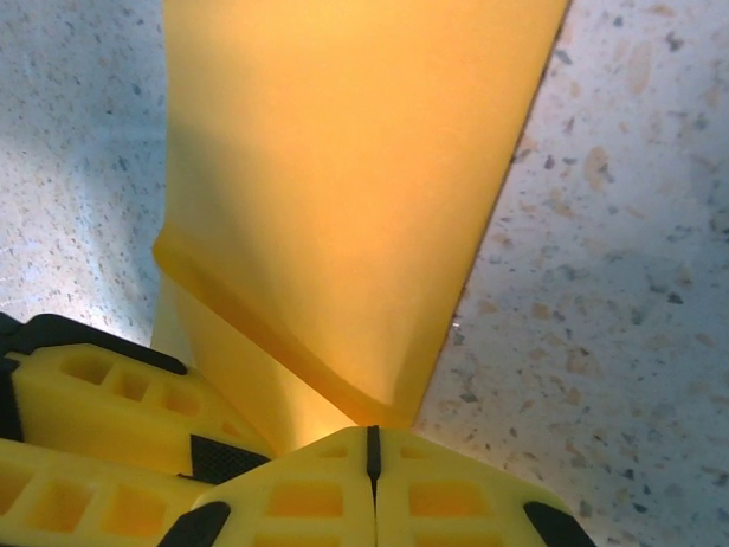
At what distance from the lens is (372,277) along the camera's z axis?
0.310ft

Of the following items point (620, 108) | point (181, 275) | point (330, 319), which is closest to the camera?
point (620, 108)

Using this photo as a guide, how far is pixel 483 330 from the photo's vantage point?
8.2cm

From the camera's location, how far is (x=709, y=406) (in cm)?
6.2

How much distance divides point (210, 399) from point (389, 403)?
0.171 ft

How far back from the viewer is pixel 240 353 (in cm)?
12.4

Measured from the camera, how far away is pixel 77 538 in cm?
7.4

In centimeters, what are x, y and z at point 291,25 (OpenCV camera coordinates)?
(-1.4, -4.8, 9.1)

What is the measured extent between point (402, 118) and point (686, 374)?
5.9 cm

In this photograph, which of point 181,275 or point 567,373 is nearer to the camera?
point 567,373

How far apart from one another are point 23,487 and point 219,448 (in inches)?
1.56

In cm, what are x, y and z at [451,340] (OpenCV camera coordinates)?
(1.6, 1.3, 8.6)

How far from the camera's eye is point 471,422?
0.088 meters

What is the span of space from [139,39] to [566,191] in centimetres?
11.9

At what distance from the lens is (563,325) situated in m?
0.072

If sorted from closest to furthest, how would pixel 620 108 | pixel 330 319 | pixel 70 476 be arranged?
pixel 620 108 → pixel 70 476 → pixel 330 319

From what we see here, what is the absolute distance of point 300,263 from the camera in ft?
0.349

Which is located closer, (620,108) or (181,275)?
(620,108)

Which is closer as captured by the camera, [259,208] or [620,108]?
[620,108]

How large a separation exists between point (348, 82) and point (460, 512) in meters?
0.076

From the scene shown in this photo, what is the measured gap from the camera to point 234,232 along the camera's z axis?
118 mm

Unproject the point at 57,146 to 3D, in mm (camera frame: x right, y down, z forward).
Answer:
(-118, -49, 177)

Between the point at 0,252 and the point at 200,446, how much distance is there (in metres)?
0.238
